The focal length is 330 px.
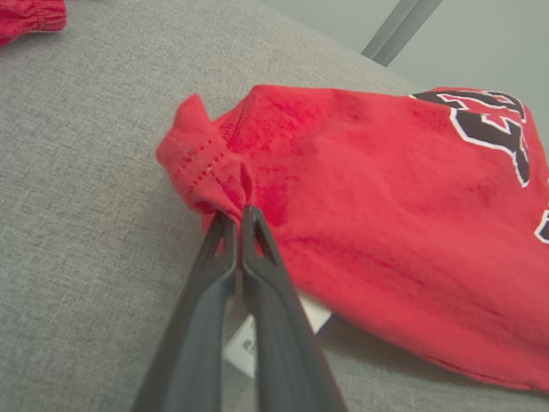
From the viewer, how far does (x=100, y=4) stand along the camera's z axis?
0.19 metres

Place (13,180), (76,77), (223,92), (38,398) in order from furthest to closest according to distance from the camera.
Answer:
(223,92) > (76,77) > (13,180) > (38,398)

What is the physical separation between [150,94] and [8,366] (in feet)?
0.45

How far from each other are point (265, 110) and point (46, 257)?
115mm

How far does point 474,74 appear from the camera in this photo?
0.72 metres

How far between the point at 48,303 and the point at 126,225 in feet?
0.13

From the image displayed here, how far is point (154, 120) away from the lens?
16.1 cm

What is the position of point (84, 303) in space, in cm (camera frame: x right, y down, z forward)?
(-6.7, 3.5, 10.7)

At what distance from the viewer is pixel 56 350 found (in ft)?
0.32

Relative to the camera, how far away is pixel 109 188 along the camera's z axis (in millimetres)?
131

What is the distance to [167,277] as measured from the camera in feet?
0.41

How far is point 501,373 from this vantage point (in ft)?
0.54

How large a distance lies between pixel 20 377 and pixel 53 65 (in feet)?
0.47

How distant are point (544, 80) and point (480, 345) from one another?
31.66 inches

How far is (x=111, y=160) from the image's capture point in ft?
0.45

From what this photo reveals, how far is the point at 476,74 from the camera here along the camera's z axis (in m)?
0.72

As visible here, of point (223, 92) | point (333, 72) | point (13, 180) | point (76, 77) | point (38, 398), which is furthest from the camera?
point (333, 72)

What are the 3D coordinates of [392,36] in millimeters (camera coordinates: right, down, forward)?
(234, -340, 671)

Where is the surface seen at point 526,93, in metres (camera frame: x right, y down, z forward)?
(0.539, -0.243, 0.750)

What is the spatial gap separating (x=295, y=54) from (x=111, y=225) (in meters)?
0.21

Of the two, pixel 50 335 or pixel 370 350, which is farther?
pixel 370 350

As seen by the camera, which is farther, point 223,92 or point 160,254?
point 223,92

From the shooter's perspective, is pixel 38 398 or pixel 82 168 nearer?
pixel 38 398
